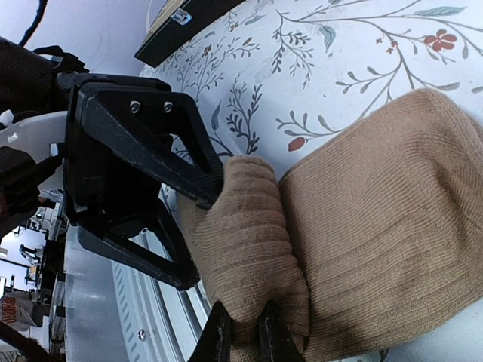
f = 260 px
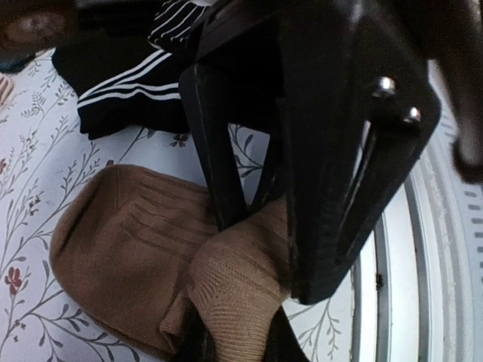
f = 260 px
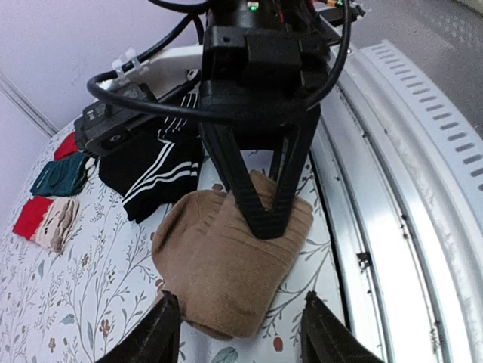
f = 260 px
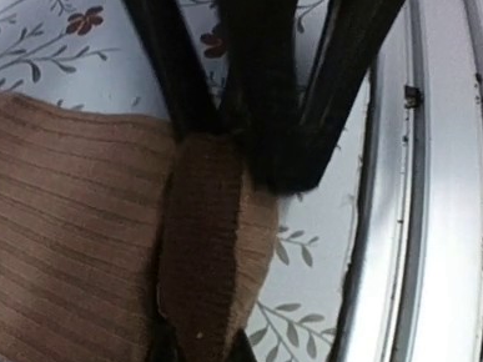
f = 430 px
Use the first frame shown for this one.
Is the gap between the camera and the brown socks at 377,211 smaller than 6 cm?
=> no
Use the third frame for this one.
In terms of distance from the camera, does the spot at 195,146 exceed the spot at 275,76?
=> yes
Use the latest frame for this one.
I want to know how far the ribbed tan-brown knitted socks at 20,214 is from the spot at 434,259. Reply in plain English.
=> It comes to 12.7 cm.
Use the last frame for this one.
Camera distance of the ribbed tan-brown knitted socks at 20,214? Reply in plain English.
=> About 12.0 cm.
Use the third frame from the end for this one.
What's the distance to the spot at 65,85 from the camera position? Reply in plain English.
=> Close to 17.3 cm.
